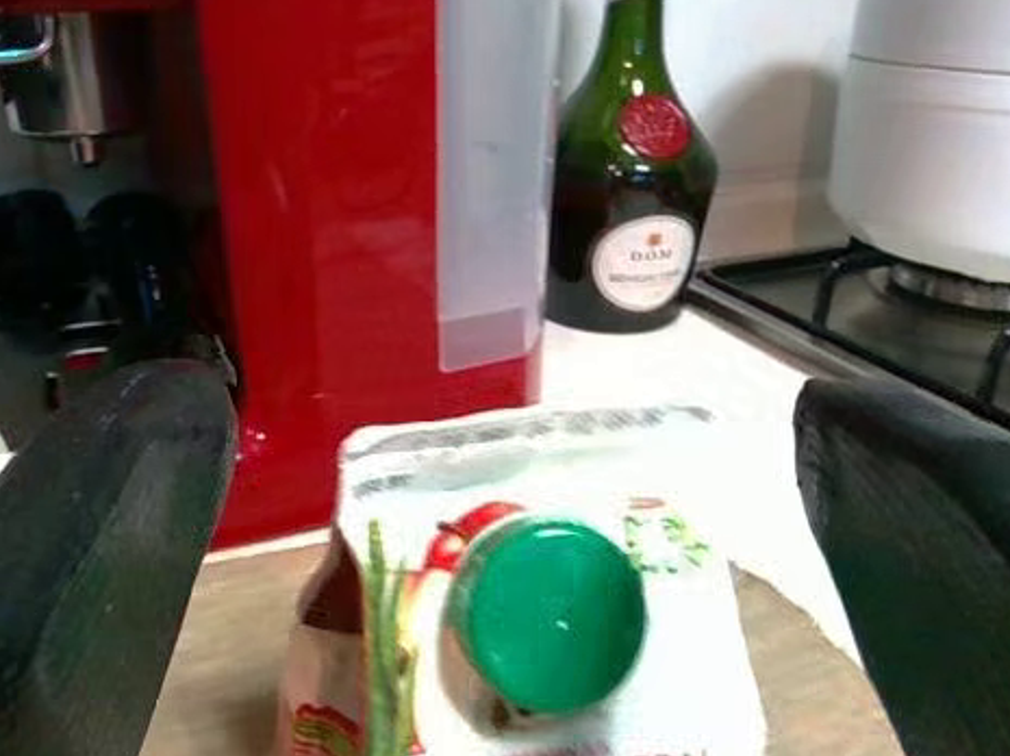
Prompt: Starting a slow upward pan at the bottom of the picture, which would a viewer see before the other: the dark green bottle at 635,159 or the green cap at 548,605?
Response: the green cap

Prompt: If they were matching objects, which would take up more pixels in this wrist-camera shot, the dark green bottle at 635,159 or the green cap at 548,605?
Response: the green cap

